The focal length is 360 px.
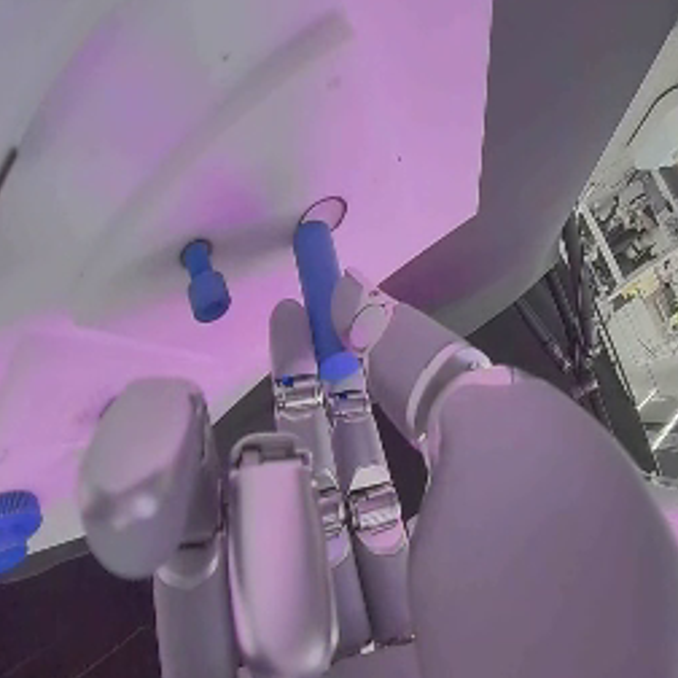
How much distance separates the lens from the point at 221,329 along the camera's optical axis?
176mm

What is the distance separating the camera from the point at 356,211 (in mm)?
165

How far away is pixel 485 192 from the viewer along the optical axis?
21.7 centimetres

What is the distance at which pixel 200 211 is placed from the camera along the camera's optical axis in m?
0.115

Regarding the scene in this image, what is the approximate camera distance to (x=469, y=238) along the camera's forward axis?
267mm

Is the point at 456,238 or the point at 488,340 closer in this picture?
the point at 456,238

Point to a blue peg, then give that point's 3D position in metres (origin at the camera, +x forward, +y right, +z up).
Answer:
(313, 291), at (0.139, -0.010, 0.014)

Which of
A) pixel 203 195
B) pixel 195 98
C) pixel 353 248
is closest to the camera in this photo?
pixel 195 98

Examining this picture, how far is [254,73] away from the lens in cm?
9.0

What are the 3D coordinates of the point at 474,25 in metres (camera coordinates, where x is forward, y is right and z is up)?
(0.107, 0.041, 0.091)

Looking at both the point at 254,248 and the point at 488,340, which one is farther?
the point at 488,340

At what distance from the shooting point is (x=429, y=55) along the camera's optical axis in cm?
11.2

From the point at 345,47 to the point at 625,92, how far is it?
0.687 ft

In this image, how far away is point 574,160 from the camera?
236 mm

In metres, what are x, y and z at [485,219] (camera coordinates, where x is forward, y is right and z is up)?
(0.251, 0.105, 0.075)

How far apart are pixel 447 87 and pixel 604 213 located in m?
3.321

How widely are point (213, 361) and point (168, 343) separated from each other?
4.1cm

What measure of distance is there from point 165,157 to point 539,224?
346 mm

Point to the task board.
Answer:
(47, 135)
